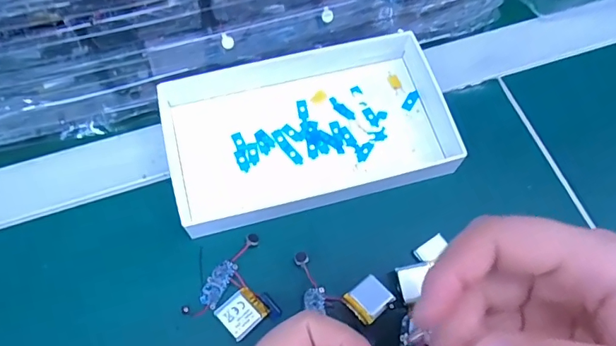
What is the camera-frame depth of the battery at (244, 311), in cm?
26.8
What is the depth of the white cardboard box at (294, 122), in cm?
31.2
